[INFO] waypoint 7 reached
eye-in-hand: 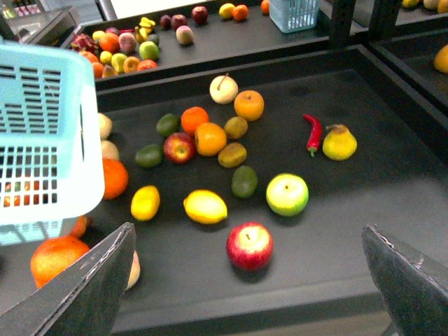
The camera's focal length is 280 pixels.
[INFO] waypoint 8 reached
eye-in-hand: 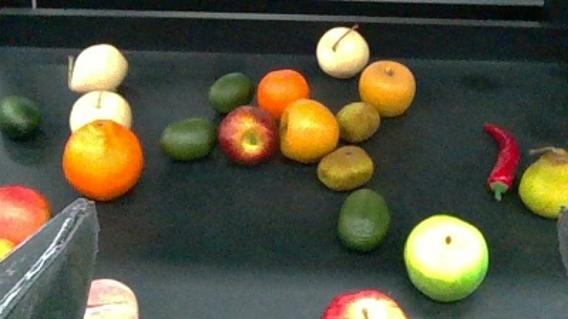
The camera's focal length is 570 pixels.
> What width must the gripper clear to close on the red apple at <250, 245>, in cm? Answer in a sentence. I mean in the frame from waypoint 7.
I'd estimate 8.1 centimeters.
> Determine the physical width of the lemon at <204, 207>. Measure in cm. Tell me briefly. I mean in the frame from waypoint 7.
Something like 7.9 centimeters.
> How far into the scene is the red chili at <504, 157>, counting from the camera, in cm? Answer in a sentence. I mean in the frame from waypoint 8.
The depth is 76.4 centimeters.
